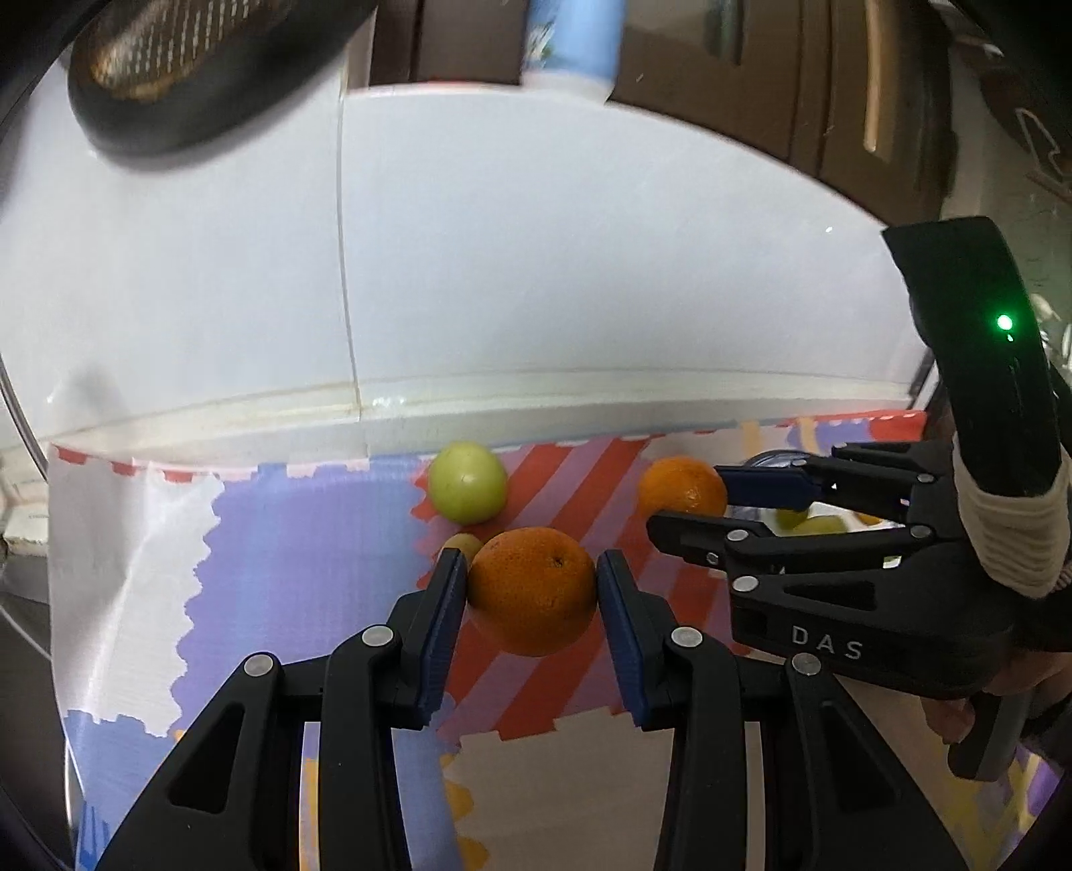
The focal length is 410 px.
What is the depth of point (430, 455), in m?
0.279
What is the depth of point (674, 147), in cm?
19.0
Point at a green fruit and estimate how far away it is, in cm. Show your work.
Location: (467, 476)
Edges: (428, 483), (506, 483)
Span in the image = 506 - 428 = 78 px
Real span ≈ 4.5 cm
Distance from the camera = focal length × real span / span in the image = 410 × 4.5 / 78 = 23.7 cm
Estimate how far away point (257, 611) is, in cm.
17.9
